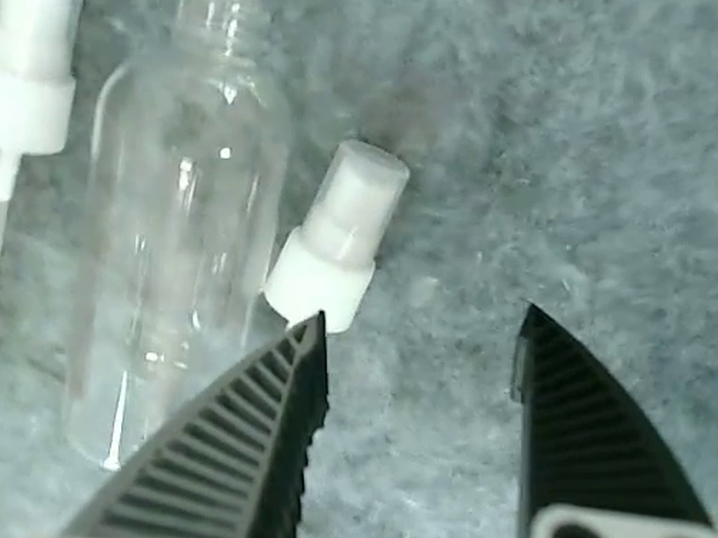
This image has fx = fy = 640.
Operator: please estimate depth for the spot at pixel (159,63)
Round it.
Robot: 0.15 metres
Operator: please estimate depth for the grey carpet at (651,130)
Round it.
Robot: 0.14 metres
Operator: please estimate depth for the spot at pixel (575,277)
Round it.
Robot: 0.15 metres
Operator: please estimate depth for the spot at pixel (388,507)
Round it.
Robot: 0.19 metres
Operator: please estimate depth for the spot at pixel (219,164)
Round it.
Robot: 0.16 metres
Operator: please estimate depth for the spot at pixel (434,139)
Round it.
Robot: 0.15 metres
